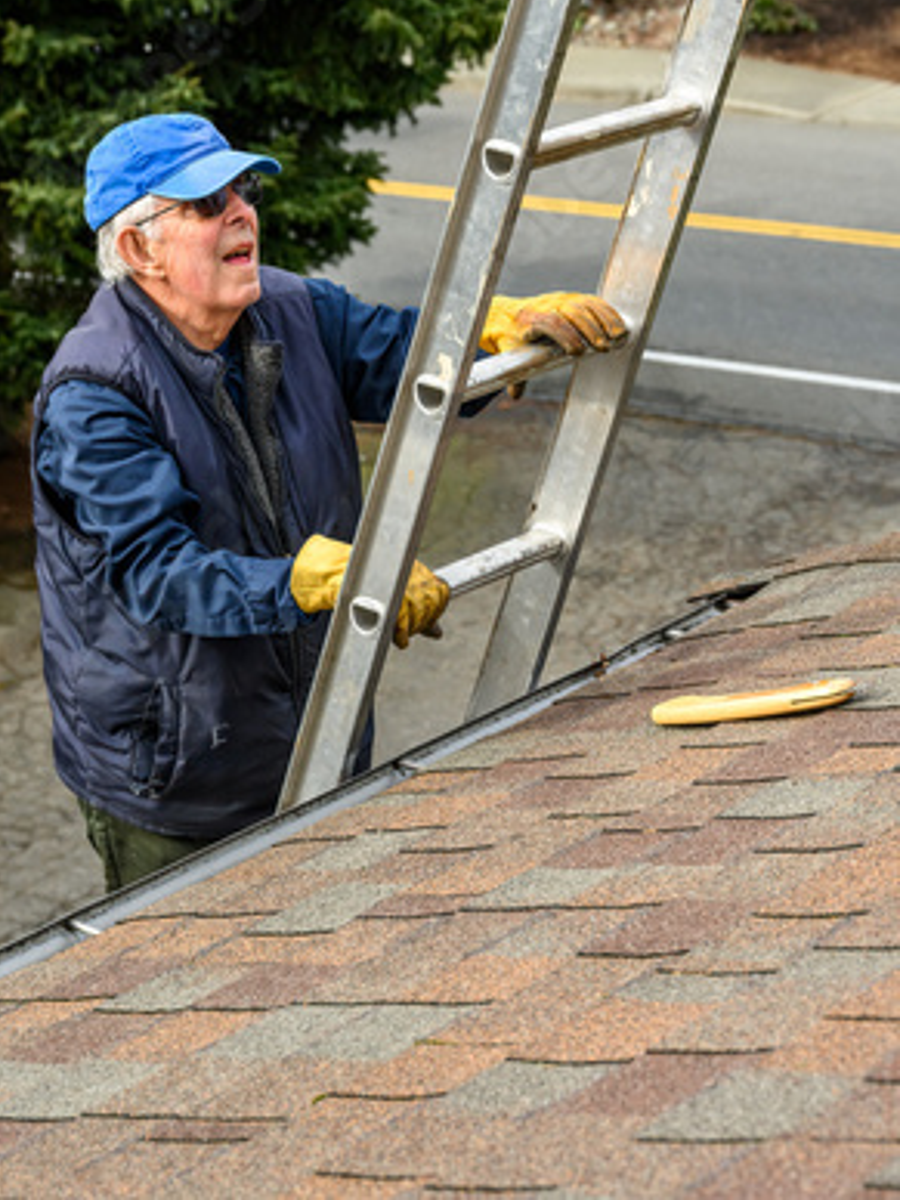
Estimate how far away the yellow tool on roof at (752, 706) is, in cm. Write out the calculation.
Endpoints: (651, 716), (855, 693)
True size ≈ 27.0 cm
Size in pixels = √((855 − 651)² + (716 − 693)²) = 205 px
Focal length ≈ 3700 px
Distance = focal length × true size ÷ size in pixels = 3700 × 27.0 ÷ 205 = 487.3 cm
